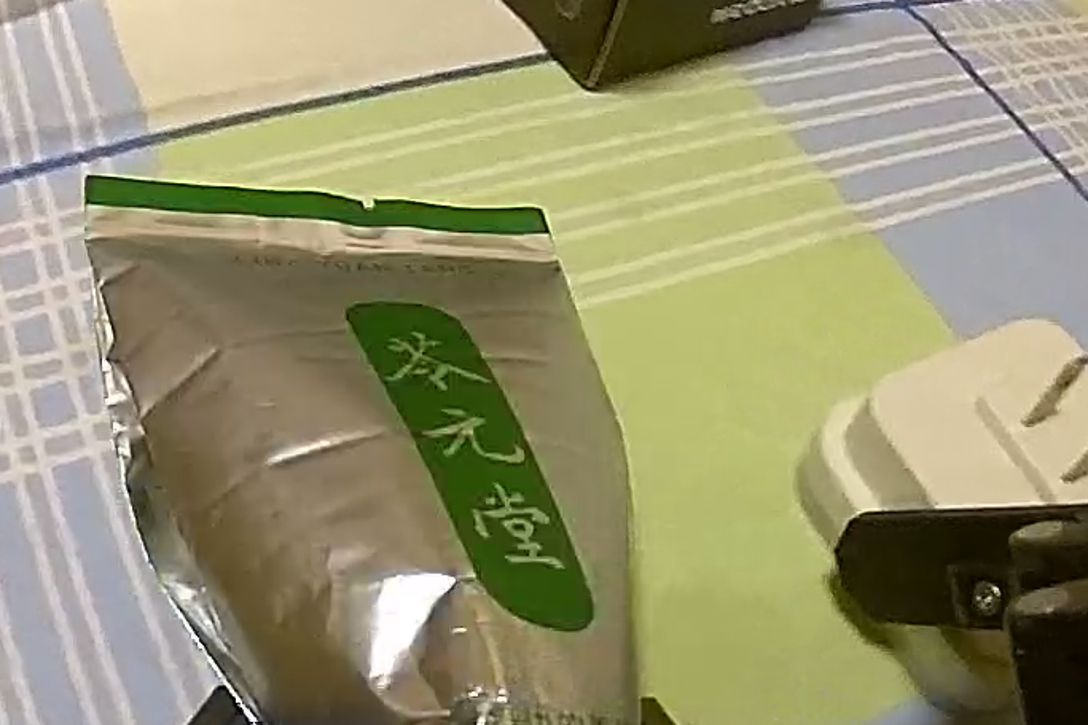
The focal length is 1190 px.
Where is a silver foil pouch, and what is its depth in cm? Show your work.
Pixel: (371, 446)
Edges: (188, 622), (628, 556)
Span in pixels = √((628 − 188)² + (622 − 556)²) = 445 px
Real span ≈ 5.4 cm
Distance = focal length × real span ÷ span in pixels = 1190 × 5.4 ÷ 445 = 14.4 cm
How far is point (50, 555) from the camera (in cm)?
19.4
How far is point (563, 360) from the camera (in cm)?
17.5
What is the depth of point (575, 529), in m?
0.145
